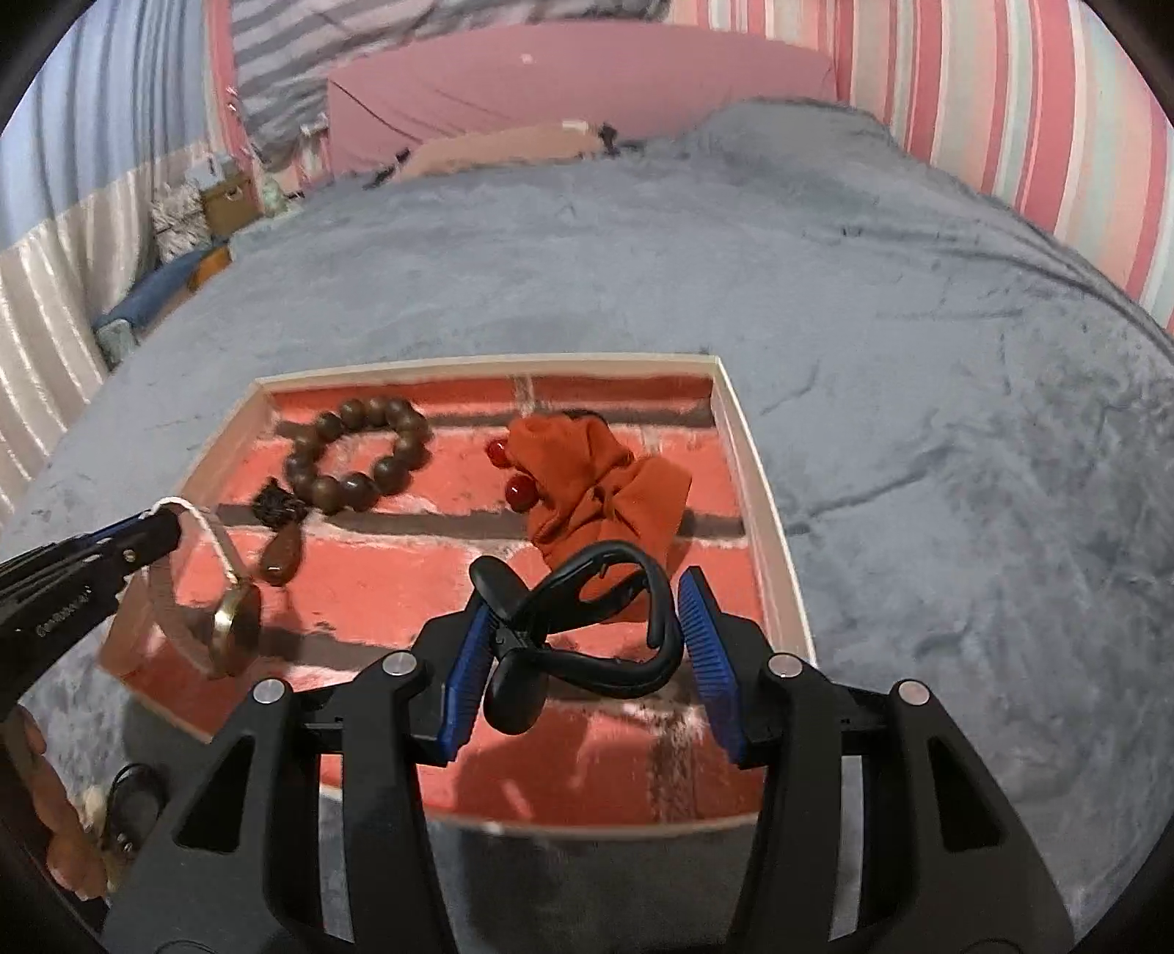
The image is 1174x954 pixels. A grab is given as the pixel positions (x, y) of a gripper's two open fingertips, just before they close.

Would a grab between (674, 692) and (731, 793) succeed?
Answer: No

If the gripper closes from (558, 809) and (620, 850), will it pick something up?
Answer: No

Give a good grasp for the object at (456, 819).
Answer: [[592, 863], [593, 797]]

